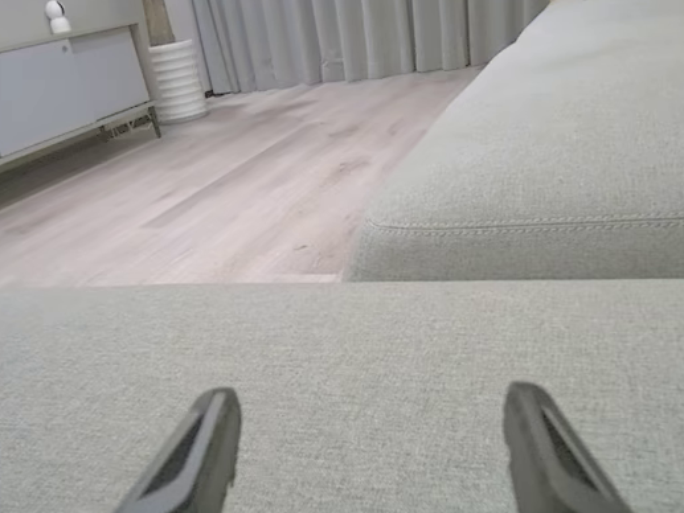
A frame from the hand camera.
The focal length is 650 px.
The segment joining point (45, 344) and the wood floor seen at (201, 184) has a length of 190.0 centimetres.
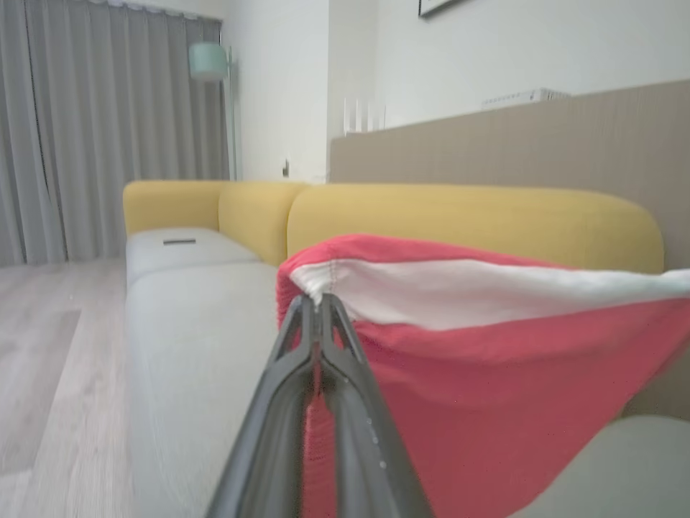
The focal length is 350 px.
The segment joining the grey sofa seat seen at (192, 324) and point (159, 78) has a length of 305.4 centimetres.
